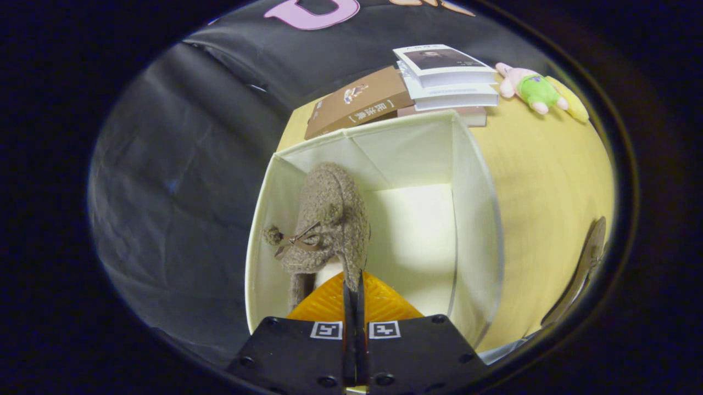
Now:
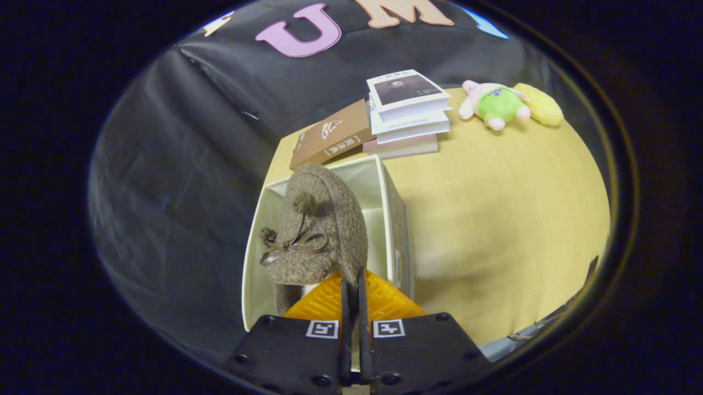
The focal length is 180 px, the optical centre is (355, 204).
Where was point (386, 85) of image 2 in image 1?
[419, 54]
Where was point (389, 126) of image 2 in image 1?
[431, 92]
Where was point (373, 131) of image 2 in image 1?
[412, 96]
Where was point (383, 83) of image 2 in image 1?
[413, 52]
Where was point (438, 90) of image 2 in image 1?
[480, 64]
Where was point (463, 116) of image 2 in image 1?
[505, 94]
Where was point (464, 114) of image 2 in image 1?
[506, 93]
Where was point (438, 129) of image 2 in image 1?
[486, 102]
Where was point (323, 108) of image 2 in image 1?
[341, 78]
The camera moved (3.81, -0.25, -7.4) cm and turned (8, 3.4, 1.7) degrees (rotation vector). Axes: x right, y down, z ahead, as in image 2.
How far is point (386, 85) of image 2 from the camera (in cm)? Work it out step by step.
Match in image 1: (419, 54)
Lens distortion: too large to triangulate
Estimated depth ≈ 38.7 cm
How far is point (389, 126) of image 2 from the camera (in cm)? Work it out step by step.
Match in image 1: (431, 92)
Lens distortion: too large to triangulate
Estimated depth ≈ 34.2 cm
